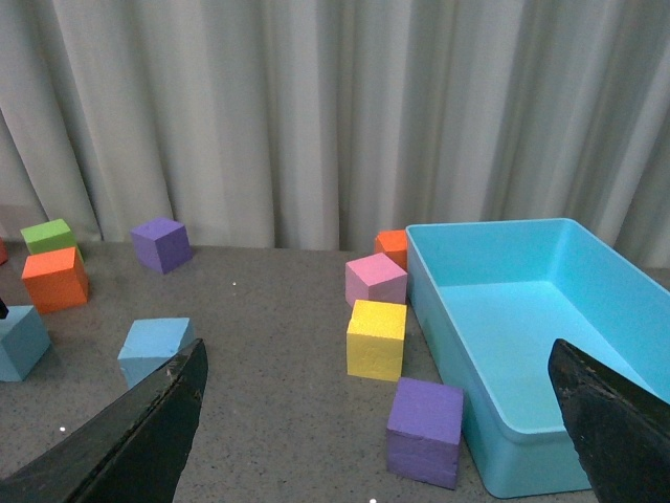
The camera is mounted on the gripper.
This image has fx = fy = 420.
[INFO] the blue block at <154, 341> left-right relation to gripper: Left.
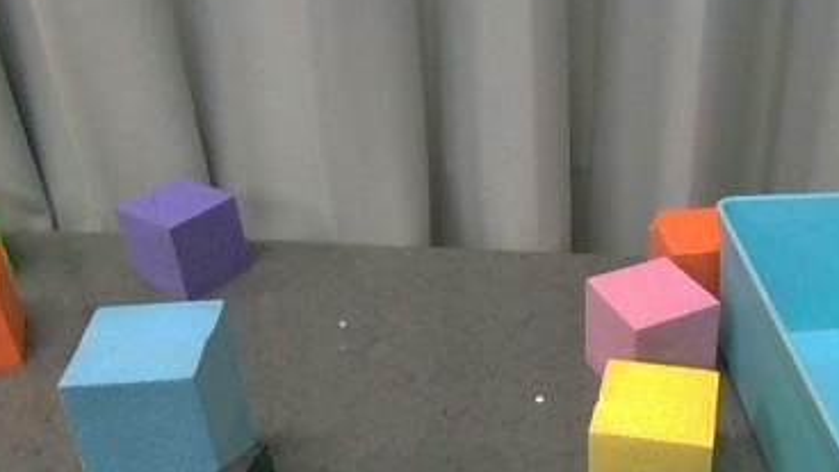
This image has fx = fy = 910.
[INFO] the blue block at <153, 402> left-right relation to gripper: Left.
